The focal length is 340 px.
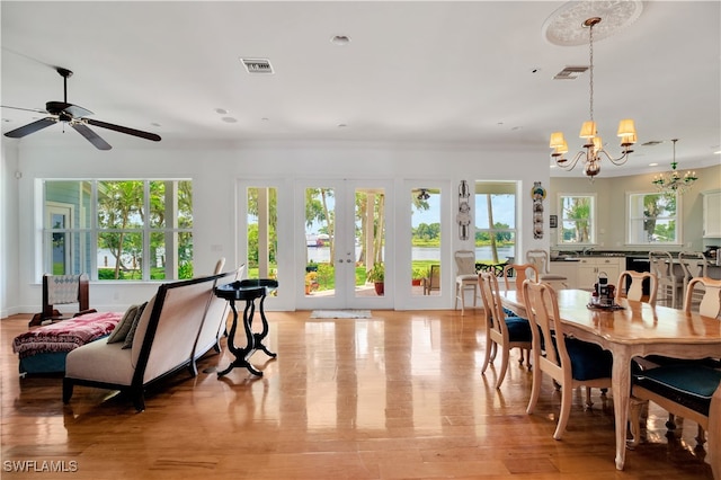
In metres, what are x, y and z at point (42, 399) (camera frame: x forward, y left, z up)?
(2.75, 2.59, -1.30)

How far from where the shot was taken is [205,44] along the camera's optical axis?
9.37ft

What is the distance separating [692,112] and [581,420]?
459 centimetres

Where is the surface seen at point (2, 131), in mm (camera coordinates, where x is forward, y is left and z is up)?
(5270, 5584, 1697)

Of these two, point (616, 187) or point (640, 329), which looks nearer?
point (640, 329)

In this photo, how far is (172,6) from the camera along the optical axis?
7.83ft

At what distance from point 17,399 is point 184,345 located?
129 cm

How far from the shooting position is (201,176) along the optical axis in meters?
5.82

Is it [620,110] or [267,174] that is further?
[267,174]

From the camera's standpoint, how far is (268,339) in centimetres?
424

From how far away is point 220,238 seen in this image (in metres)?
5.82

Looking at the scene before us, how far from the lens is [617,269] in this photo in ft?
25.5

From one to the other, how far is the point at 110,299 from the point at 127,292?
11.7 inches

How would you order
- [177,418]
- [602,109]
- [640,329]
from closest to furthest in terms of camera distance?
[640,329], [177,418], [602,109]

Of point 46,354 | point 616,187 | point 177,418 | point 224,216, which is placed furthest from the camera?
point 616,187

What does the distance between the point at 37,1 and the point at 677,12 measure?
4532mm

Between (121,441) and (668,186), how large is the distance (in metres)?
9.68

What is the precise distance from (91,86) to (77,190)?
129 inches

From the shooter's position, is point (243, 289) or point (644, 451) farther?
point (243, 289)

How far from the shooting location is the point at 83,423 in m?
2.39

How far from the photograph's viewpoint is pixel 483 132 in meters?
5.36

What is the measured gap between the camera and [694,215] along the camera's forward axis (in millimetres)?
7445

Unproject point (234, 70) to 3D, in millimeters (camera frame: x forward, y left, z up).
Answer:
(3316, 1234, 1666)
